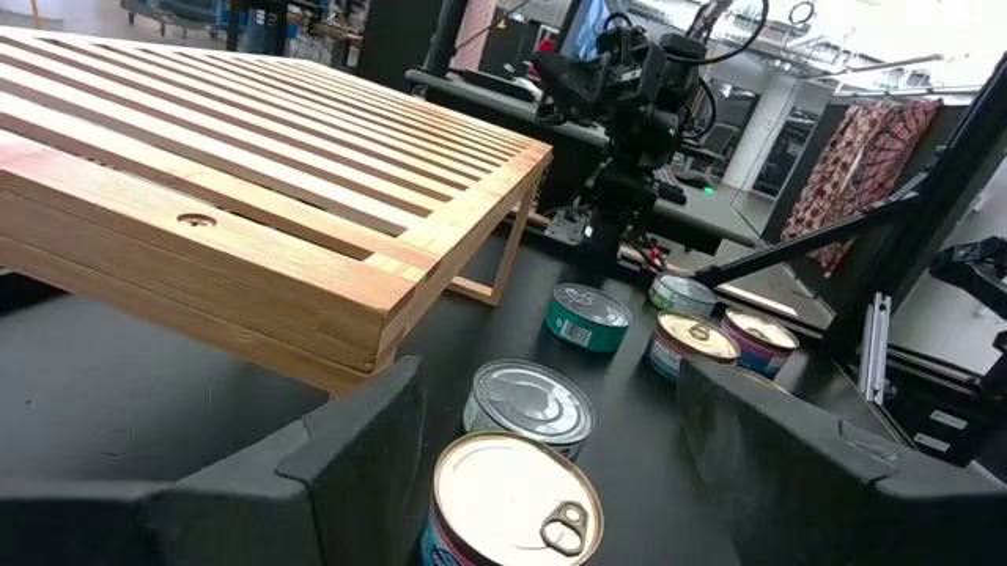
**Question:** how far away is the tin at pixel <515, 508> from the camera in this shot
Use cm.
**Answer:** 21.2

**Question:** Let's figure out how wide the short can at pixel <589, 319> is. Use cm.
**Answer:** 7.6

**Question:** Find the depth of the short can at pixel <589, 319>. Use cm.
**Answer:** 48.1

